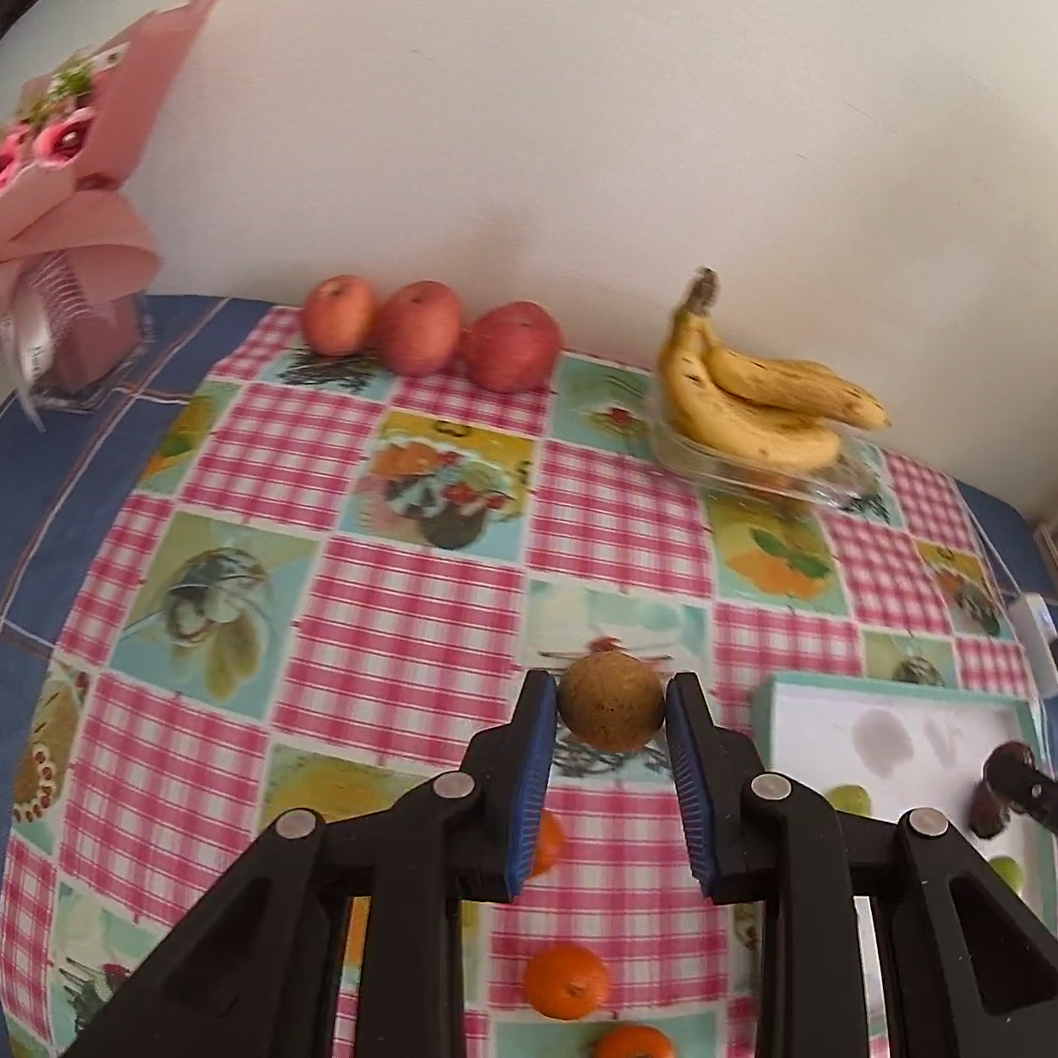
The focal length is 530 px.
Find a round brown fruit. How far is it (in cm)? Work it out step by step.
Location: (612, 703)
Endpoints: (590, 744), (634, 657)
Span in the image = √((634 - 590)² + (744 - 657)²) = 97 px
Real span ≈ 2.4 cm
Distance from the camera = focal length × real span / span in the image = 530 × 2.4 / 97 = 13.1 cm
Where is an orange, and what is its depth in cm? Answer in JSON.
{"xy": [564, 978], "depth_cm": 16.6}
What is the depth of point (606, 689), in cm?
12.1
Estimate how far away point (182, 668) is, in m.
0.21
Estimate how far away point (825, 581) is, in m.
0.38
